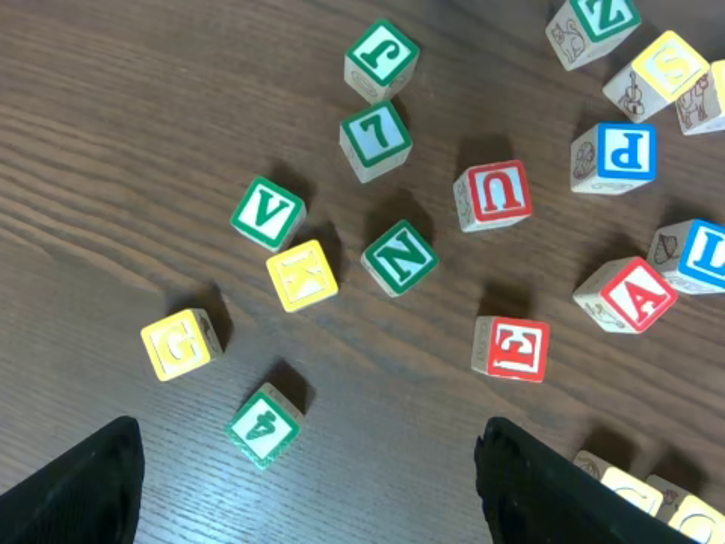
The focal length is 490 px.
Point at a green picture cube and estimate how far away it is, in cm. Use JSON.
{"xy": [269, 213], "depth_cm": 26.1}
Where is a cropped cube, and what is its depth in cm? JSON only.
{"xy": [384, 53], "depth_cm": 26.6}
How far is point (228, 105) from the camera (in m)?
0.30
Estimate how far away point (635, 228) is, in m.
0.28
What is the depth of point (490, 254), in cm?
28.3
